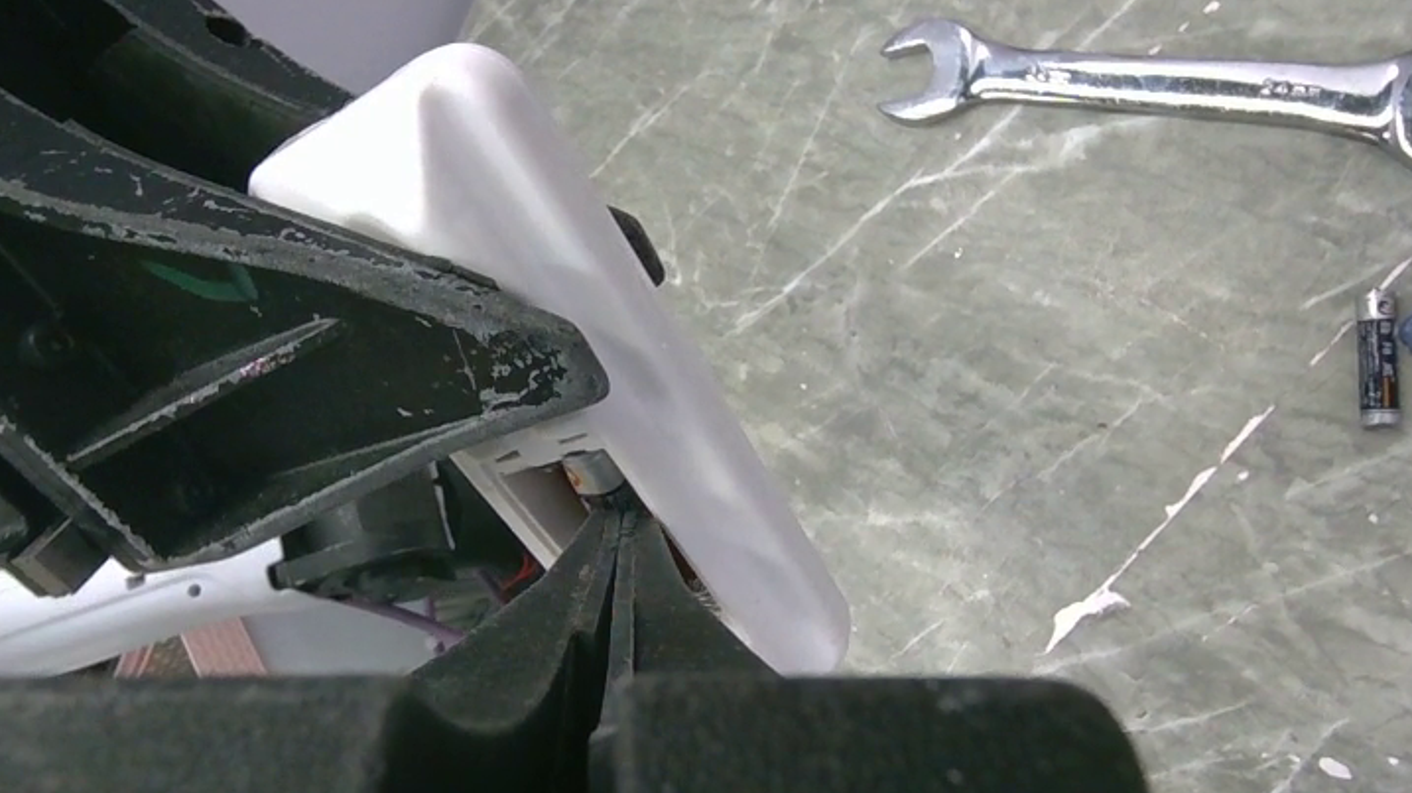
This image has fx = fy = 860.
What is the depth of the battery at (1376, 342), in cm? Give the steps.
Real size ≈ 4.3 cm
Edges: (1375, 290), (1380, 427)
Size in the image = sqrt((1380 - 1375)^2 + (427 - 290)^2) = 137 px
Depth = focal length * real size / size in the image = 860 * 4.3 / 137 = 27.0 cm
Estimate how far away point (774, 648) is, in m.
0.156
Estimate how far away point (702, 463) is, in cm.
13.7
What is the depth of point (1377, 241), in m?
0.273
